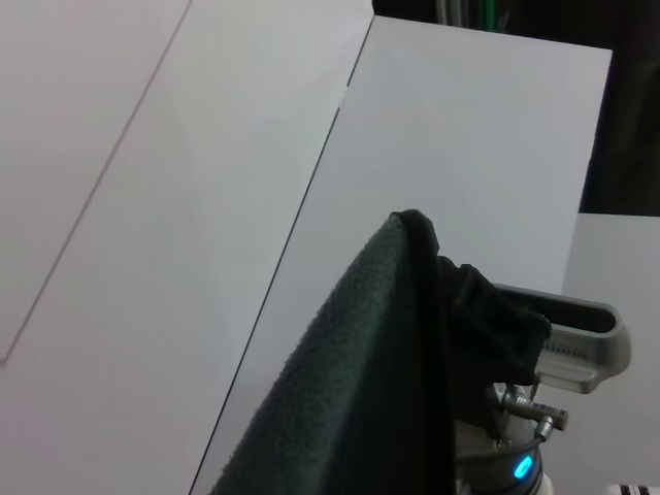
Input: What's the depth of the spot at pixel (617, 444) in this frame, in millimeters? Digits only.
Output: 1376
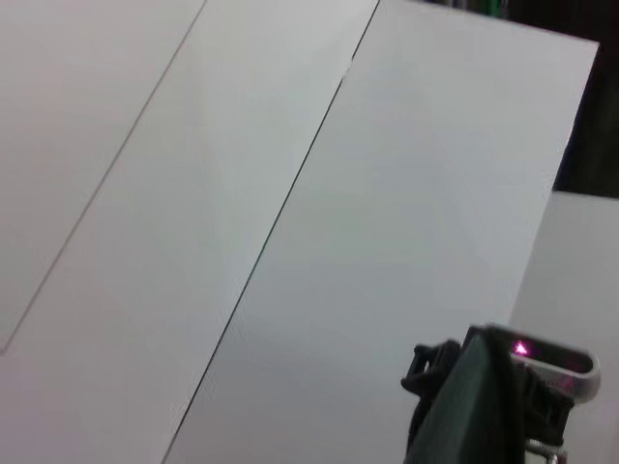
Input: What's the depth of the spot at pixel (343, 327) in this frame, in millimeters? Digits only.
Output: 909
